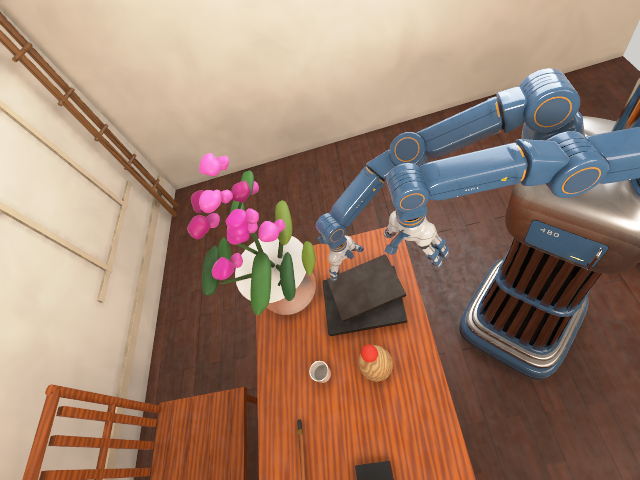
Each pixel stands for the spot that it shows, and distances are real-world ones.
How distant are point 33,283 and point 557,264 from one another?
89.76 inches

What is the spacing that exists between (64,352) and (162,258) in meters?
1.086

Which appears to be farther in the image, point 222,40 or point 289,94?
point 289,94

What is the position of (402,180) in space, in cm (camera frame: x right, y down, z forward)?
(15.2, -11.0, 65.7)

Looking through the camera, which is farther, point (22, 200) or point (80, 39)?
point (80, 39)

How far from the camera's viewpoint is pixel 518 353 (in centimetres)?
168.0

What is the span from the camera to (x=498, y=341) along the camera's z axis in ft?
5.673

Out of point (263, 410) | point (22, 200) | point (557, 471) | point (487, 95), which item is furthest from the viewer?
point (487, 95)

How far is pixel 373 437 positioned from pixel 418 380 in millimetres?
236

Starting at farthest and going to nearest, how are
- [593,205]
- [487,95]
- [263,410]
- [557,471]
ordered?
[487,95] > [557,471] > [263,410] > [593,205]

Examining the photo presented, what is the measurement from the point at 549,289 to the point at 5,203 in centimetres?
240.8

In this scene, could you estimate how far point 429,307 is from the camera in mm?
2088

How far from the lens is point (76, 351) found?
1.894m

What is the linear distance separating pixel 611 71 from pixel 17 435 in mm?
4152

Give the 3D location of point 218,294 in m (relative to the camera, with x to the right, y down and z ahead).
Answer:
(-0.726, 0.390, 2.544)

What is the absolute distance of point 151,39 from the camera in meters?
2.177

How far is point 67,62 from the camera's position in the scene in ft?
7.323

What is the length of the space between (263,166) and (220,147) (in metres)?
0.391

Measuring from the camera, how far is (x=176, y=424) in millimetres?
1628

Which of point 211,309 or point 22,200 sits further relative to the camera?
point 211,309

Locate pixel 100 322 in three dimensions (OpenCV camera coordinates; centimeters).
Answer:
(-129.0, 48.5, 209.1)

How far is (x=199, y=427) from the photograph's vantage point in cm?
159.2

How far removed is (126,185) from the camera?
8.543ft
